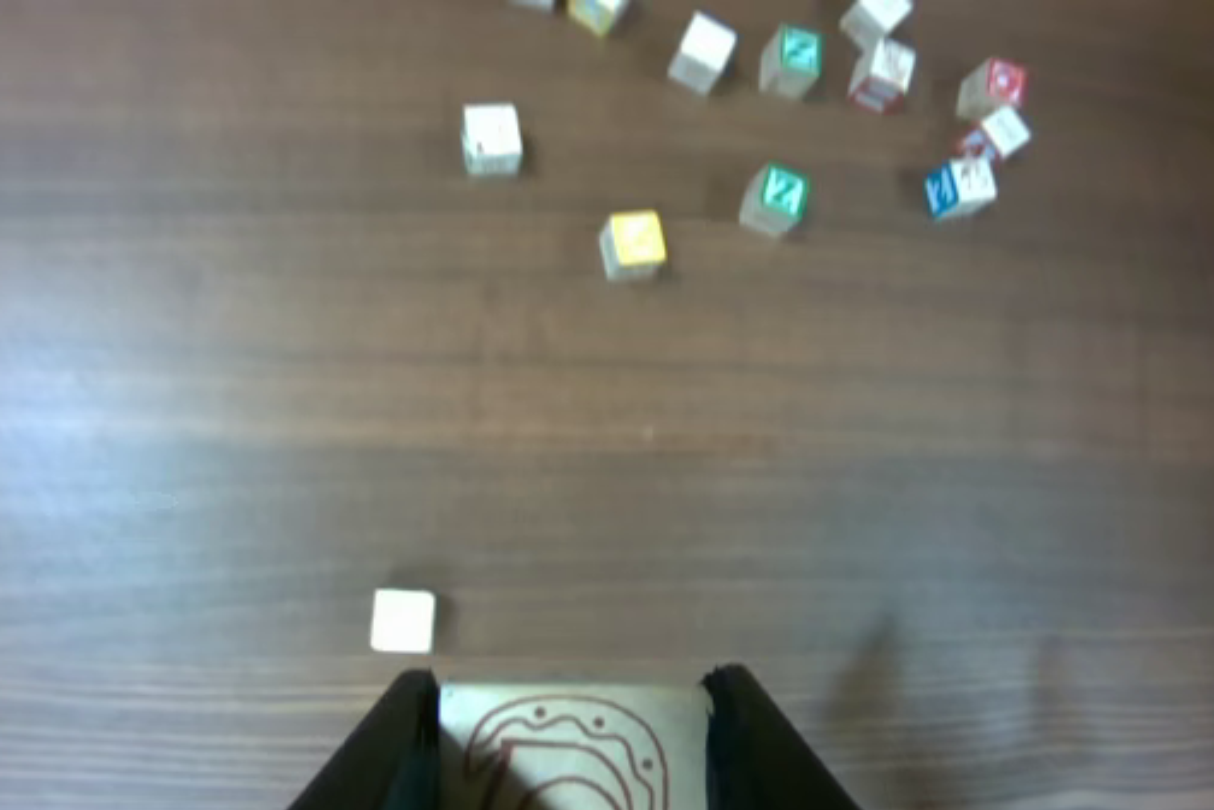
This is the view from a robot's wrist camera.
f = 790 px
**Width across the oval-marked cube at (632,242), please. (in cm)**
About 3.8 centimeters.

